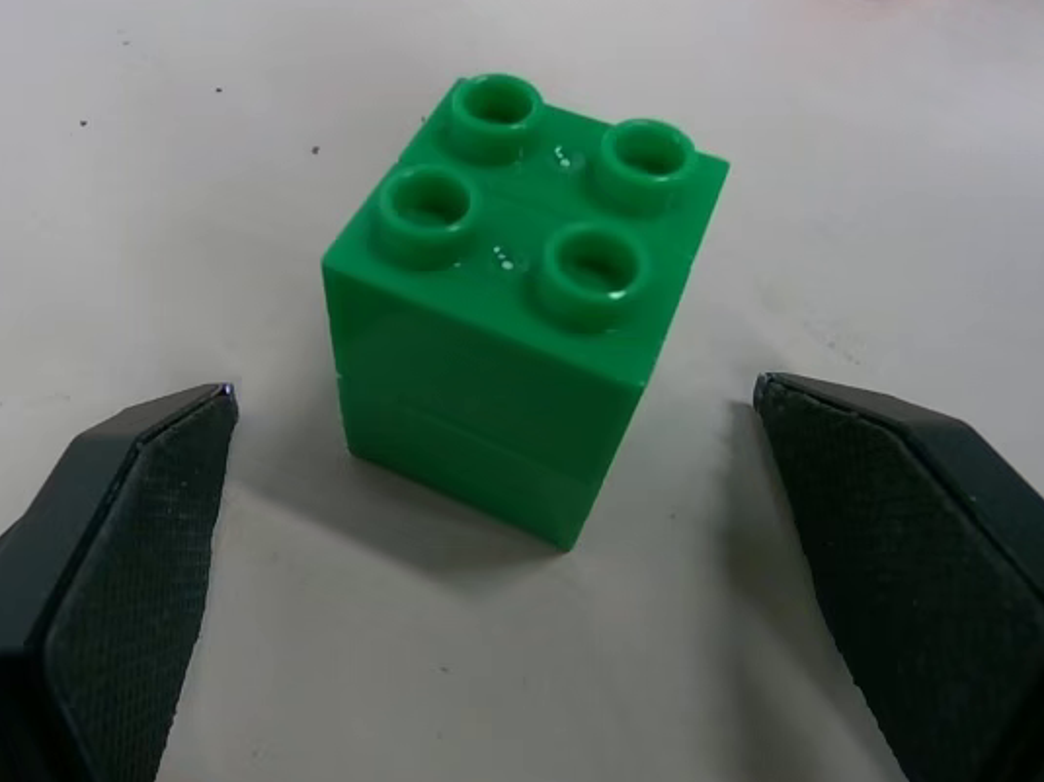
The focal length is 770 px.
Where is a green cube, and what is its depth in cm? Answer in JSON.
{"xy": [504, 277], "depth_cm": 7.2}
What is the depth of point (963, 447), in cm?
7.0
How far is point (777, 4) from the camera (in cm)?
15.5
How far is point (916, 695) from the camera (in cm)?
6.8
